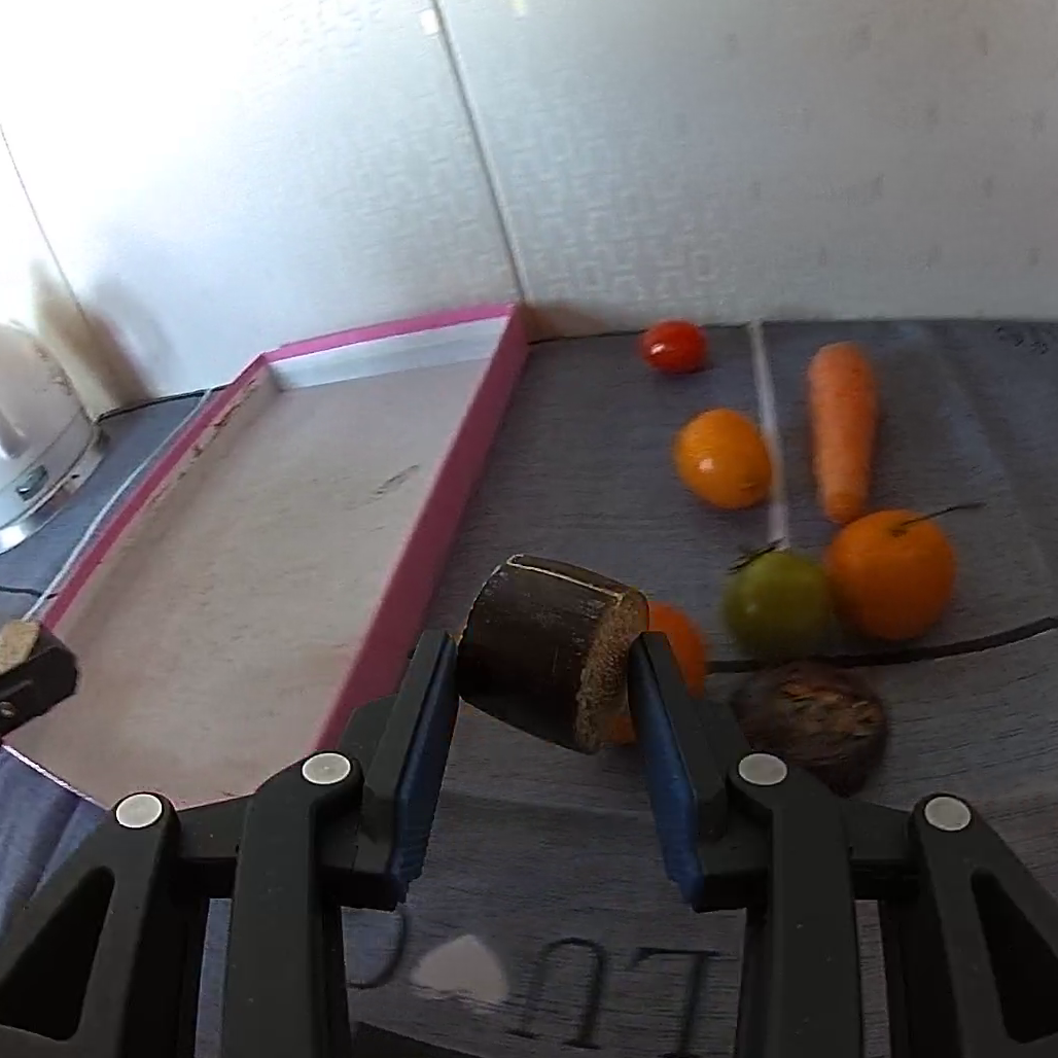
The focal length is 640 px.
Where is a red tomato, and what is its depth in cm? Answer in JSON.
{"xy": [673, 346], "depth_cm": 28.8}
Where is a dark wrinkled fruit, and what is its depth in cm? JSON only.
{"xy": [812, 713], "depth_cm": 13.5}
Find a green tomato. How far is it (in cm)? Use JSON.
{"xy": [777, 600], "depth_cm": 15.8}
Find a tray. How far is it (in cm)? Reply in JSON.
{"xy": [443, 502], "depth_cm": 23.5}
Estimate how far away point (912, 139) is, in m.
0.23
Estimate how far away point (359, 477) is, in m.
0.30
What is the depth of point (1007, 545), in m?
0.17
